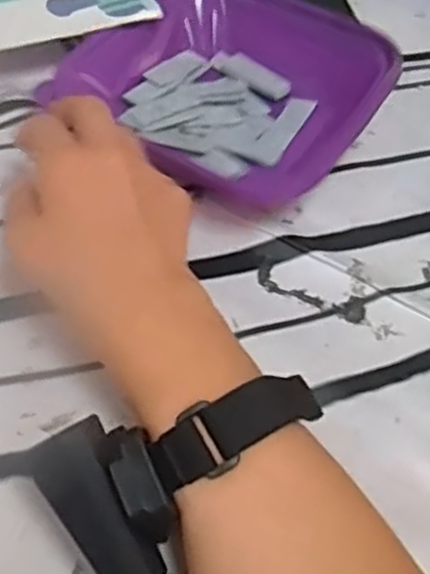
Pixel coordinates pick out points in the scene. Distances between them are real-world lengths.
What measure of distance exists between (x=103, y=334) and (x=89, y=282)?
2.4cm

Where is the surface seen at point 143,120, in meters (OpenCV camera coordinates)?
(-0.045, -0.106, 0.461)

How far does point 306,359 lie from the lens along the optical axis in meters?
0.393

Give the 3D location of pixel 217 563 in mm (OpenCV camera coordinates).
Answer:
(0, 100, 289)

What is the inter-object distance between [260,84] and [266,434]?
27.5cm

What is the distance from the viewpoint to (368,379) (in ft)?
1.295

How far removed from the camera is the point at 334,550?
289mm

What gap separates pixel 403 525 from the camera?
0.354 metres

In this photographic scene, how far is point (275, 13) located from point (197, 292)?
0.870 feet

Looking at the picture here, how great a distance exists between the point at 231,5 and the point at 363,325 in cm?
25.3

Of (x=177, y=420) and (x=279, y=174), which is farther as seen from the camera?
(x=279, y=174)

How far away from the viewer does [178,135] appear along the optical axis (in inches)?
18.17

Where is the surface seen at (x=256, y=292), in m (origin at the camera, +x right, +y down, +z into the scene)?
(0.022, 0.002, 0.414)

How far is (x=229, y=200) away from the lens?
0.446m

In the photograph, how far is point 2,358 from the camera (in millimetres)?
372

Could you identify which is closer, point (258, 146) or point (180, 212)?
point (180, 212)

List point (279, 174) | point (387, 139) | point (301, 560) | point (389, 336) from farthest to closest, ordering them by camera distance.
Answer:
point (387, 139) > point (279, 174) > point (389, 336) > point (301, 560)

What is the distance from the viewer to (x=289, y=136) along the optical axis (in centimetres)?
47.9

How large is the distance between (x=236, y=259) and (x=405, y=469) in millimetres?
138

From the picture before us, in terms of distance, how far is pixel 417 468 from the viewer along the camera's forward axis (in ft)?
1.211

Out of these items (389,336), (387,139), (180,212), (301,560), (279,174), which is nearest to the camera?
(301,560)

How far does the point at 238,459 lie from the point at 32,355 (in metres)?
0.130
